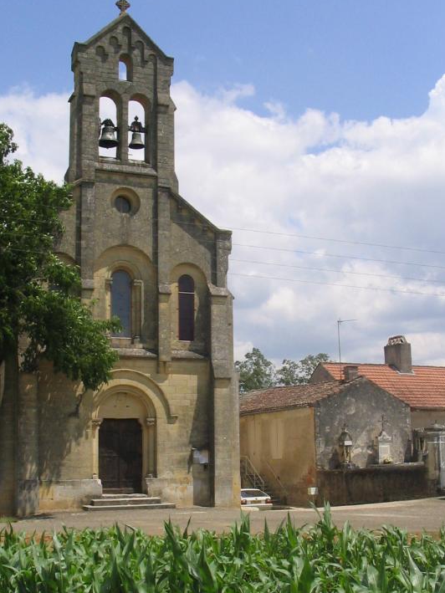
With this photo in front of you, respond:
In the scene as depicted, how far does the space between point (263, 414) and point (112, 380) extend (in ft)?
42.9

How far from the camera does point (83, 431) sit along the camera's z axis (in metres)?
24.5

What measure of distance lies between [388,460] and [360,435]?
5.93ft

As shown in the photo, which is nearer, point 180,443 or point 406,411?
point 180,443

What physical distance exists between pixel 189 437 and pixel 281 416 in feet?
33.6

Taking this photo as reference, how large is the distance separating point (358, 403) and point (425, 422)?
6.35 meters

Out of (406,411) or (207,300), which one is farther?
(406,411)

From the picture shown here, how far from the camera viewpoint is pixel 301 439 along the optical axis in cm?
3372

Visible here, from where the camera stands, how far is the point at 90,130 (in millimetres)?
26204

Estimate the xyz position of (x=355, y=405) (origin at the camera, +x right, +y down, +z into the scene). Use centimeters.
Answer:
(560, 457, 3386)

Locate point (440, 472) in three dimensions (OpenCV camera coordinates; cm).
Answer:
(772, 622, 2845)

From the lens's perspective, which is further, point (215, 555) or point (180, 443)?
point (180, 443)

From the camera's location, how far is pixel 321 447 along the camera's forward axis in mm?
32713

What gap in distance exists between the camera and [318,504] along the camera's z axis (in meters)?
31.7

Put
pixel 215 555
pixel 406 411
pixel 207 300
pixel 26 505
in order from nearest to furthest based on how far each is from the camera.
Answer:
pixel 215 555, pixel 26 505, pixel 207 300, pixel 406 411

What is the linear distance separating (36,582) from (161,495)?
18275 mm

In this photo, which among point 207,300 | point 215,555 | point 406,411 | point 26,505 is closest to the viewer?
point 215,555

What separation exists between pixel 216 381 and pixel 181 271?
3.88 metres

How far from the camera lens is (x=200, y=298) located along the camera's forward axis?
2705cm

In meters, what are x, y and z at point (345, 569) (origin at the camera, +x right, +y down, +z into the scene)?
(1.16, 2.60, 7.60)

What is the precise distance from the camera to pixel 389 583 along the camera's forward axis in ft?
23.7

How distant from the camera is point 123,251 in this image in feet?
86.1

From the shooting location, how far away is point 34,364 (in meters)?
23.4
